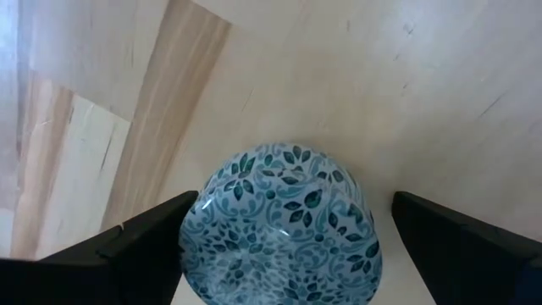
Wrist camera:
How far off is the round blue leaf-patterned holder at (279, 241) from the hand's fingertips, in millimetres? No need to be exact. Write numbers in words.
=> thirty-five millimetres
